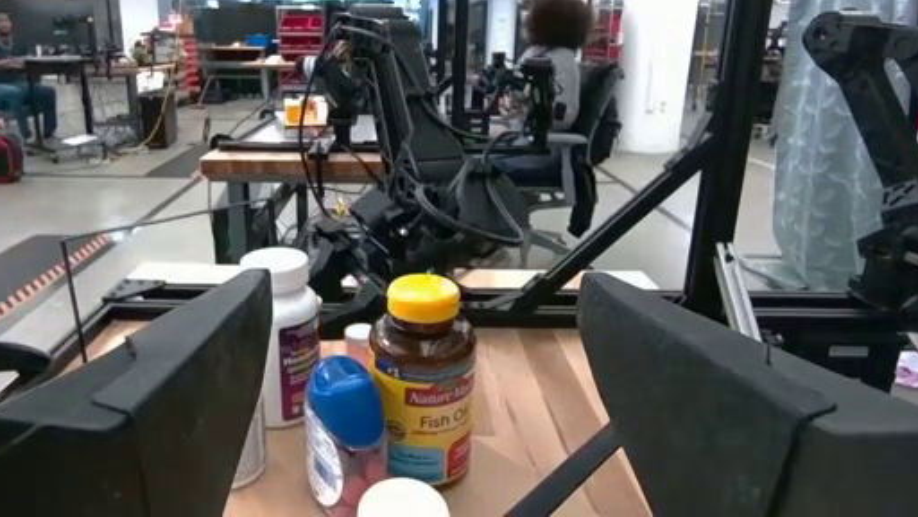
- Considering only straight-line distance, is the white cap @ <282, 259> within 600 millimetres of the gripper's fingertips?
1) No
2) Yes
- 2
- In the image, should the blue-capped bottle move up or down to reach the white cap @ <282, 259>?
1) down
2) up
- 2
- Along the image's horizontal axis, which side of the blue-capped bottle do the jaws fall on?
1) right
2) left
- 1
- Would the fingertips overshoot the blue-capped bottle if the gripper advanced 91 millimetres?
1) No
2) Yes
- 1
